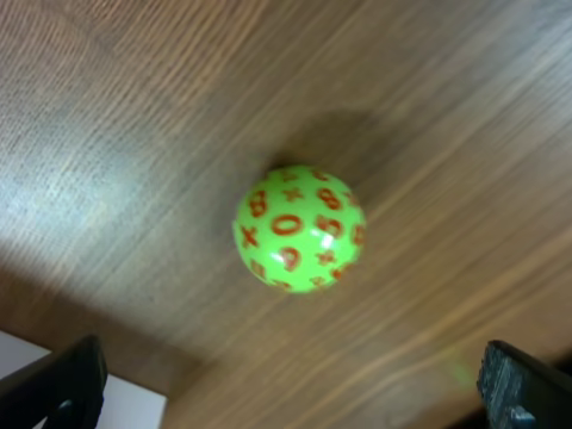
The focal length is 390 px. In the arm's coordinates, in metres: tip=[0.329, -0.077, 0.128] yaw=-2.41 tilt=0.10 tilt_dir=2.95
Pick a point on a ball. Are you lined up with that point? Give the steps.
Ball: at (300, 221)
Spot straight below the gripper: (287, 186)
Gap right in the image ≈ 0.006 m
Gap up in the image ≈ -0.010 m
Image right, in the arm's axes = (cos(yaw), sin(yaw)) = (cos(-2.41), sin(-2.41)) = (-0.744, -0.668)
Image up, in the arm's axes = (-sin(yaw), cos(yaw)) = (0.668, -0.744)
Move = gap right × image right + gap up × image up = 0.006 × (-0.744, -0.668) + (-0.010) × (0.668, -0.744) = (-0.011, 0.003) m
New position = tip + move = (0.329, -0.077) + (-0.011, 0.003) = (0.318, -0.074) m
Length of the move = √((-0.011)² + 0.003²) = 0.011 m
Lined up (within 0.02 m)? 0.011 < 0.02, so yes
